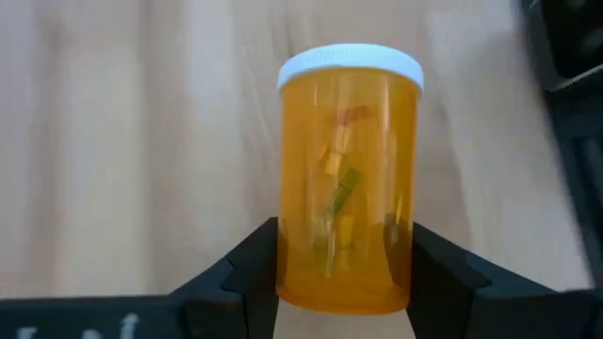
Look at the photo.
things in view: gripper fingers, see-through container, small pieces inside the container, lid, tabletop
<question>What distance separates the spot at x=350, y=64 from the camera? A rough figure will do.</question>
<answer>About 8 centimetres.</answer>
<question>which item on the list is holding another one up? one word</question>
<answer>gripper</answer>
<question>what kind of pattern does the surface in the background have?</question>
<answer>wood grain</answer>
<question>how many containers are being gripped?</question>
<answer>one</answer>
